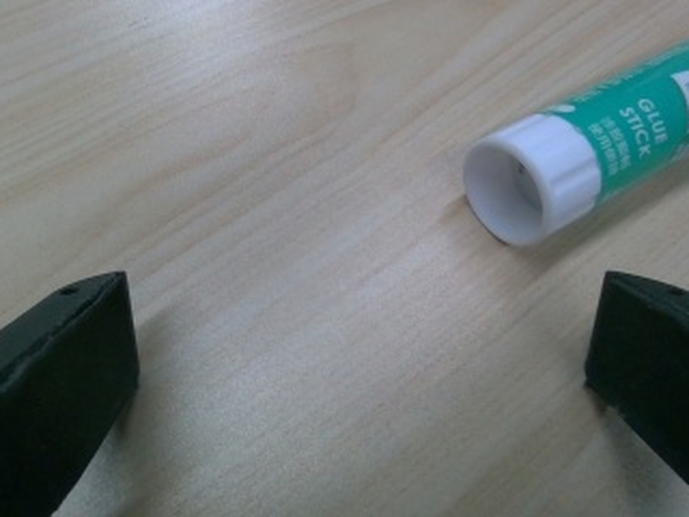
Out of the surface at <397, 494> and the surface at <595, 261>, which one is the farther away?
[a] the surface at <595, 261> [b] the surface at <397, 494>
a

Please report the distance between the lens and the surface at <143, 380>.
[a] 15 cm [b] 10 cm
b

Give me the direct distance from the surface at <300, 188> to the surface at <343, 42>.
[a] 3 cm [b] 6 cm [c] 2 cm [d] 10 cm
b

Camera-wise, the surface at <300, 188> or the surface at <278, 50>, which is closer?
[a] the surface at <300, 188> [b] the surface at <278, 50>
a

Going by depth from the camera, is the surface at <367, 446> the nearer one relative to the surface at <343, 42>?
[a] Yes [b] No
a

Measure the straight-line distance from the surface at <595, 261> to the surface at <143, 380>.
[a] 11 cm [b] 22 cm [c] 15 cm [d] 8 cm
a

